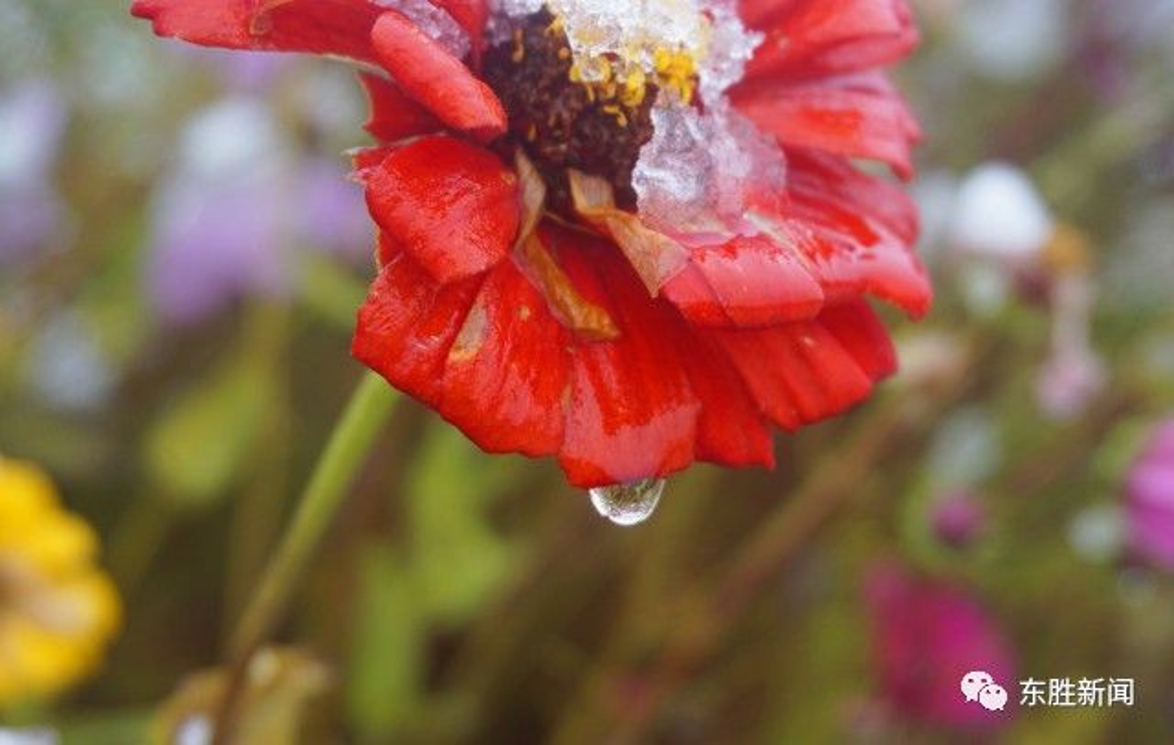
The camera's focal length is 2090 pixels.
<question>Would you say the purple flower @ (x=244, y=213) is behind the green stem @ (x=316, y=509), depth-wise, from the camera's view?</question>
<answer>Yes</answer>
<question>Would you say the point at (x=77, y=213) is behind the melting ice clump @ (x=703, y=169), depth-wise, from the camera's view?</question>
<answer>Yes</answer>
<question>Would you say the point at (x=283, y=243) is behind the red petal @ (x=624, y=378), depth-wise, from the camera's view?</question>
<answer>Yes</answer>
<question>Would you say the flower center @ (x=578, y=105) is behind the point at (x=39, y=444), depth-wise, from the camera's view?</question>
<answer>No</answer>
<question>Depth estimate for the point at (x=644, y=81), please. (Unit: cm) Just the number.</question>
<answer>19.6</answer>
